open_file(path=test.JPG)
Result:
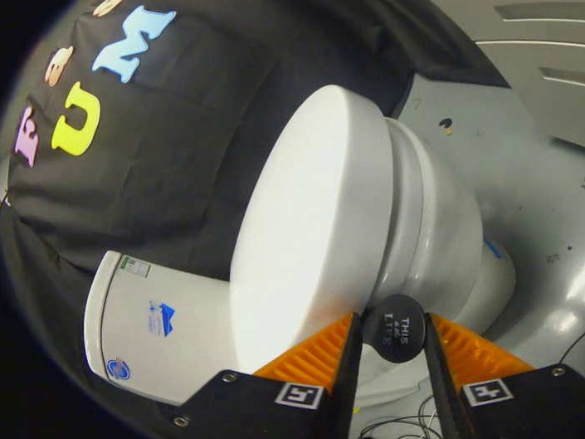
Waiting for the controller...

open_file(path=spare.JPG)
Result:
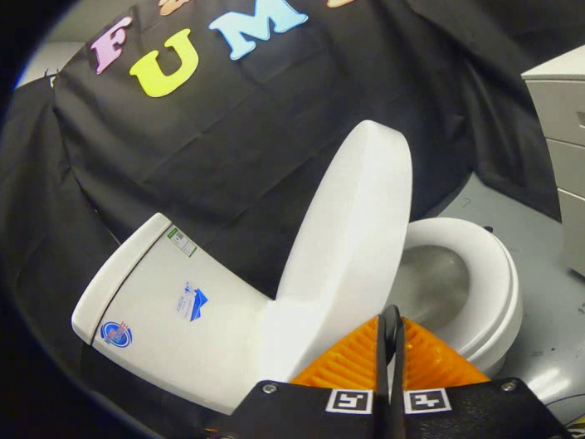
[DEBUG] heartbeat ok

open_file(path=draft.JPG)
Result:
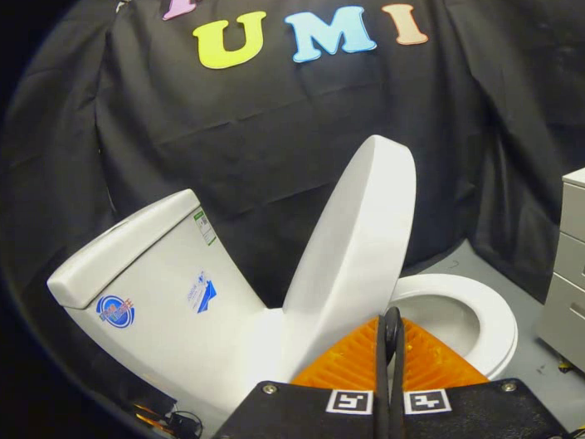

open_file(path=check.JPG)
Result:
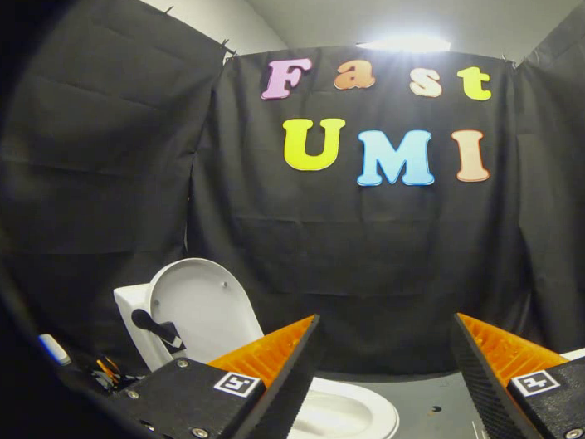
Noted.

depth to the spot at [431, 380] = 102.1 cm
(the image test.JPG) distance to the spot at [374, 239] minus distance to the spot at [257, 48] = -70.7 cm
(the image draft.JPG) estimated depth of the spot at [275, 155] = 103.7 cm
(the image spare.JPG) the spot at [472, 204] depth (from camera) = 101.2 cm
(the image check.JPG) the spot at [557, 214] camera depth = 61.9 cm
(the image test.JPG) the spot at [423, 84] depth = 96.2 cm
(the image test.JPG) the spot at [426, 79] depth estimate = 95.4 cm
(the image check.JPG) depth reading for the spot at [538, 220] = 73.8 cm
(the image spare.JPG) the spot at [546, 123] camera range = 24.7 cm
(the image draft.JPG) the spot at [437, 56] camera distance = 88.4 cm
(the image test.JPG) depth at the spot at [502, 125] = 49.8 cm
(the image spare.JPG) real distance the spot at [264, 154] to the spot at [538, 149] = 107.0 cm
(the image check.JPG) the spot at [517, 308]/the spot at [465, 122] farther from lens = the spot at [465, 122]
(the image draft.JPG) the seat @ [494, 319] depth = 28.1 cm
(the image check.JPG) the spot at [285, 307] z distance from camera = 128.4 cm
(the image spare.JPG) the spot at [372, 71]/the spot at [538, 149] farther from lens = the spot at [372, 71]
